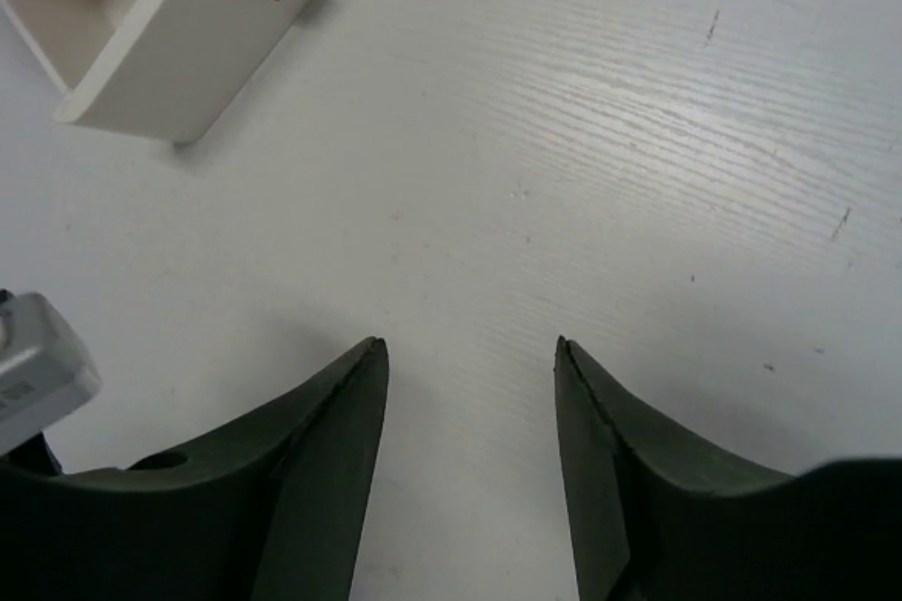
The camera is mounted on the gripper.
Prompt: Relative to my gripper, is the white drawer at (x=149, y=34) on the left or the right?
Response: Left

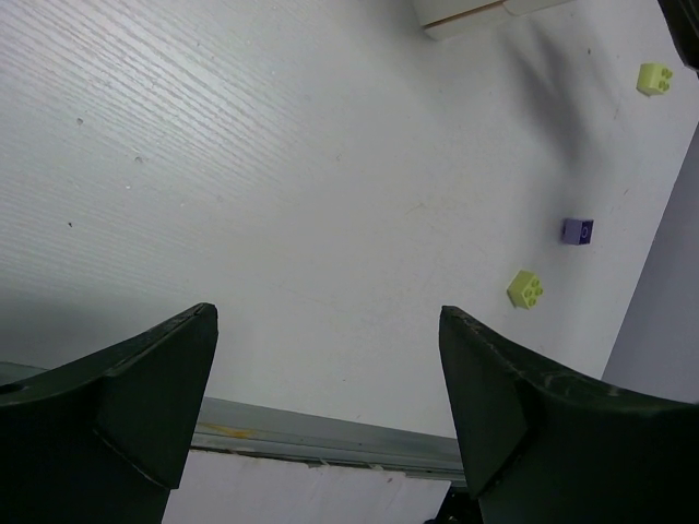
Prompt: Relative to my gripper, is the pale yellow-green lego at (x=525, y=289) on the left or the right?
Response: Right

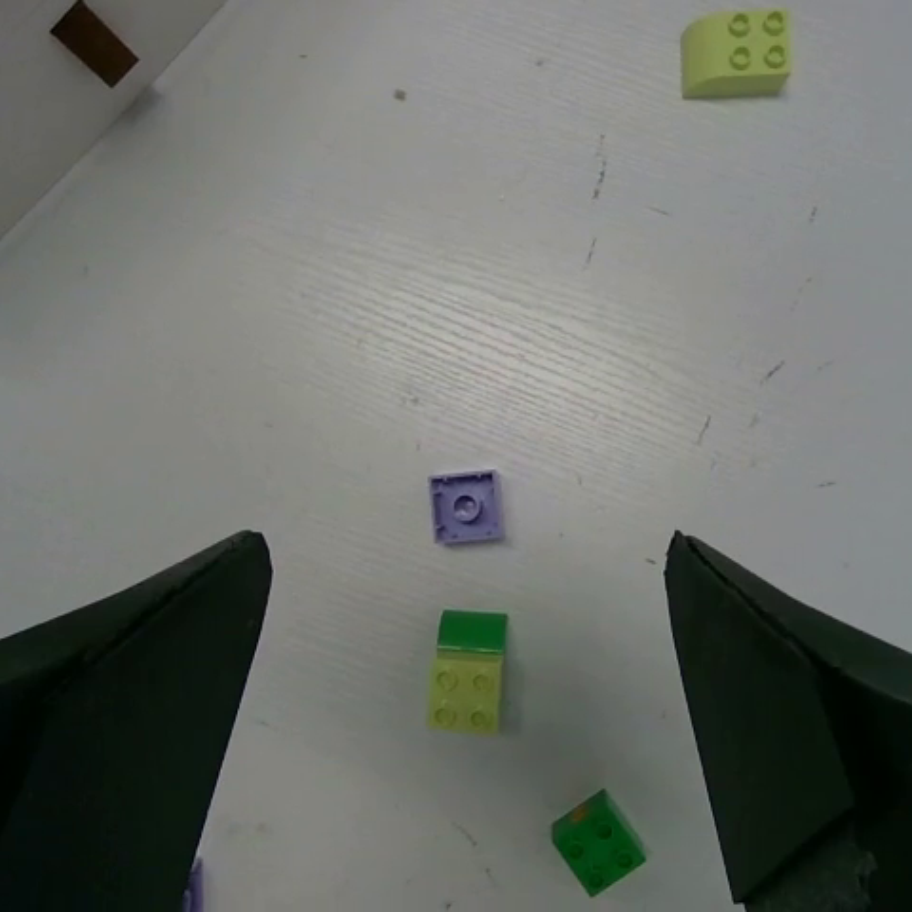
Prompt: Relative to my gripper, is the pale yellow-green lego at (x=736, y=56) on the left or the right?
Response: Right

